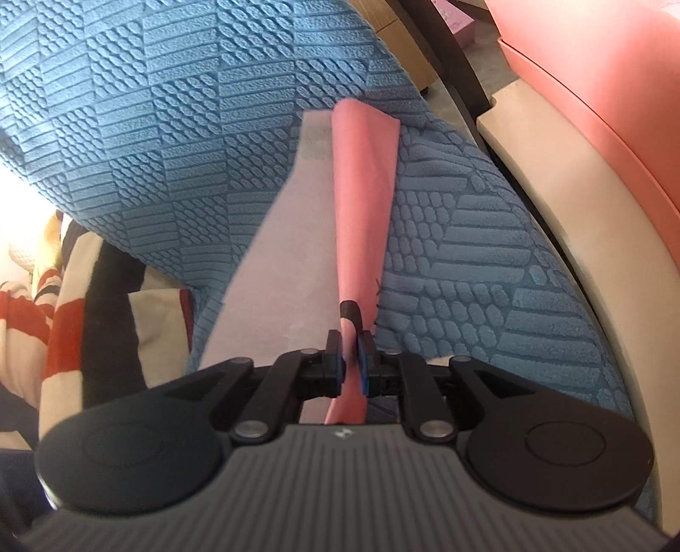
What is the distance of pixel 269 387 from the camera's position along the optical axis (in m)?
0.069

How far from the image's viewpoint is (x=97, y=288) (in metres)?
0.266

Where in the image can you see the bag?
[365,191]

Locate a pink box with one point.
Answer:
(595, 85)

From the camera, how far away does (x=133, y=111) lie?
0.182 metres

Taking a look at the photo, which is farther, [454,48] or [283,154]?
[283,154]

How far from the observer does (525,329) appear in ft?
0.405

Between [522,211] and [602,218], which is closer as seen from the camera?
[602,218]

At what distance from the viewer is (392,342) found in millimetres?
167

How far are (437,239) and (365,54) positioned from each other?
131 millimetres

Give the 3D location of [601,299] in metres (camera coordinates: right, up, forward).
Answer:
(0.120, -0.017, 0.108)

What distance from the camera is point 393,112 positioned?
0.211 m

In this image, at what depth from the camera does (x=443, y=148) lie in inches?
7.73

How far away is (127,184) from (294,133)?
0.525 ft

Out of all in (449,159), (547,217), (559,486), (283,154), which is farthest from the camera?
(283,154)

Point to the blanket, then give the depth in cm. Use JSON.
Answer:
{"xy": [169, 127], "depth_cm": 20.1}

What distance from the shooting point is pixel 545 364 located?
111mm

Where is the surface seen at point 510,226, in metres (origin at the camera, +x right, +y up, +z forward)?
(0.089, 0.019, 0.149)

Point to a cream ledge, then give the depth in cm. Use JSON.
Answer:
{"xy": [573, 212], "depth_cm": 13.1}

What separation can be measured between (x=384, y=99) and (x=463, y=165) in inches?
2.99

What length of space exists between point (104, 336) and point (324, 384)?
290 millimetres
